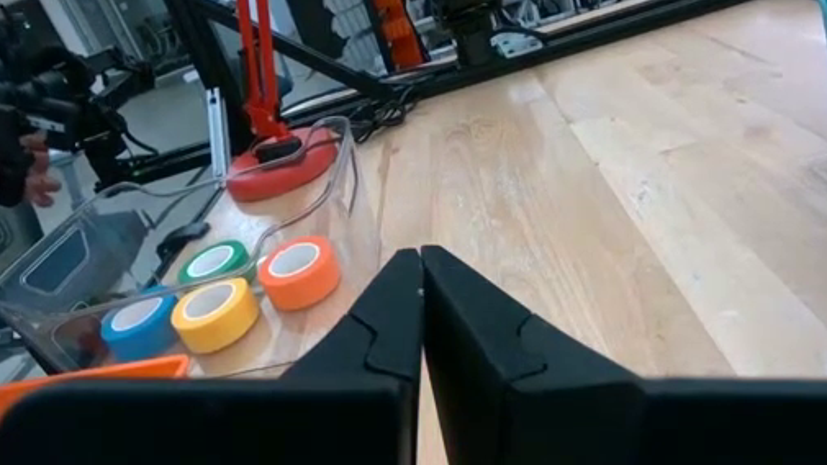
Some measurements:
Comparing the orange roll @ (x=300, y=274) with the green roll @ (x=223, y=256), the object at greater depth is the green roll.
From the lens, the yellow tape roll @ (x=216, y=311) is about 39.0cm away.
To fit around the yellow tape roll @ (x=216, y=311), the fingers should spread 5.9cm.
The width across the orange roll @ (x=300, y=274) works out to 5.9cm.
